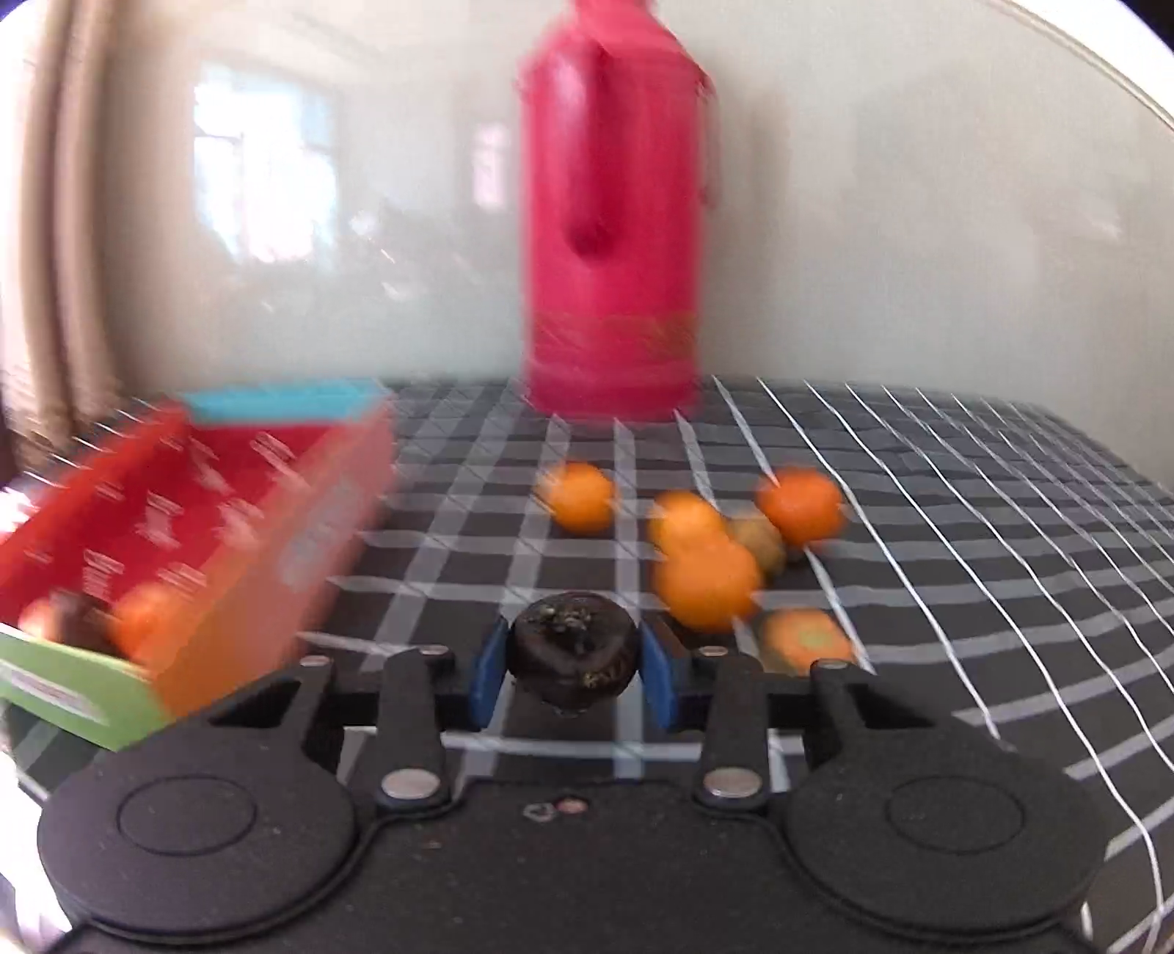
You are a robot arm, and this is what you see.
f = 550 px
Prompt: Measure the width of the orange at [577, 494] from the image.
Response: Side to side, the width of the orange at [577, 494] is about 37 millimeters.

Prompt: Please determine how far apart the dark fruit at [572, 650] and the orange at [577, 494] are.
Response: The estimated distance from the orange at [577, 494] to the dark fruit at [572, 650] is 148 millimeters.

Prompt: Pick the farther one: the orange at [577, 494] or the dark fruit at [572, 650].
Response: In this photo, of the orange at [577, 494] and the dark fruit at [572, 650], the more distant one is the orange.

